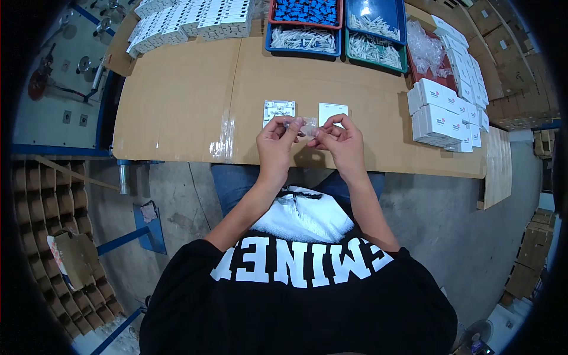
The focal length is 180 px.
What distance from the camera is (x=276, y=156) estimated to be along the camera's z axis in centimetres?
33.0

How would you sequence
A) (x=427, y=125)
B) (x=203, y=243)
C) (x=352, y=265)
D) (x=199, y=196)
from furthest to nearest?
(x=199, y=196) > (x=427, y=125) > (x=203, y=243) > (x=352, y=265)

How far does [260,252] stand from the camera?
0.865 ft

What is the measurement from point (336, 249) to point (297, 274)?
92mm

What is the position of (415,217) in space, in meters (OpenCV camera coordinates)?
(1.018, 0.366, 1.166)

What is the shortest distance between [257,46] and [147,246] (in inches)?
70.99

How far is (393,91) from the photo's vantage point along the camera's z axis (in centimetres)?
49.5

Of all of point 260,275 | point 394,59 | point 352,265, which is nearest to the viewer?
point 260,275

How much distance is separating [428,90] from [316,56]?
36.4 centimetres

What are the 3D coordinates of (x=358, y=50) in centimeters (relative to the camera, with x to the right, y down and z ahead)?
(23.5, -40.8, 47.7)

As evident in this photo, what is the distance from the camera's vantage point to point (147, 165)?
46.46 inches

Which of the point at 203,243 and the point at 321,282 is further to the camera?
the point at 203,243

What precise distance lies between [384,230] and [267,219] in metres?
0.252

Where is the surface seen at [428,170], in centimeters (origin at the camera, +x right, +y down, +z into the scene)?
(49.3, -0.4, 50.3)

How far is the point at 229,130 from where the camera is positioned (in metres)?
0.503

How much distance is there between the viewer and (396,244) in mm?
350

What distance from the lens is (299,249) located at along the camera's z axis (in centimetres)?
29.3

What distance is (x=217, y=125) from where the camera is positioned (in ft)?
1.660

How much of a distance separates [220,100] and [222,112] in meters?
0.042

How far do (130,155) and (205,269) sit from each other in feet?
1.974

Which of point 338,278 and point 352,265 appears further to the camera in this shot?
point 352,265

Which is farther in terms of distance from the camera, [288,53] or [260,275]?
[288,53]

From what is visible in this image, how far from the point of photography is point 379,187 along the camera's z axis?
0.555 meters
